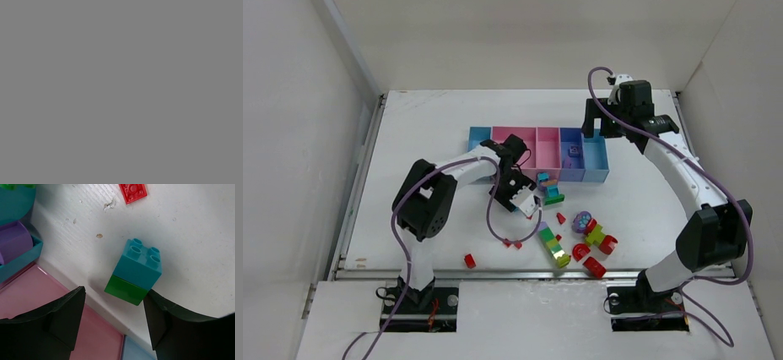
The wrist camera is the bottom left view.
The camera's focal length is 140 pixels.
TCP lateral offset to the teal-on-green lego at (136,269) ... 1.9 centimeters to the right
